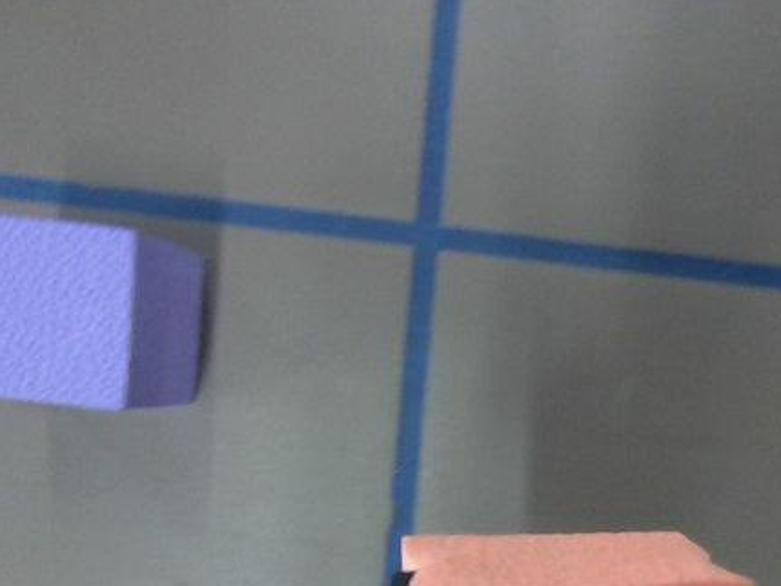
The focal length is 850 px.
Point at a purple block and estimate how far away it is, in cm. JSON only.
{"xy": [79, 315], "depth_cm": 27.0}
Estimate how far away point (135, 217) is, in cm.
32.9
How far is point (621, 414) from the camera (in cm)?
33.7
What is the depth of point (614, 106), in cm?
33.0
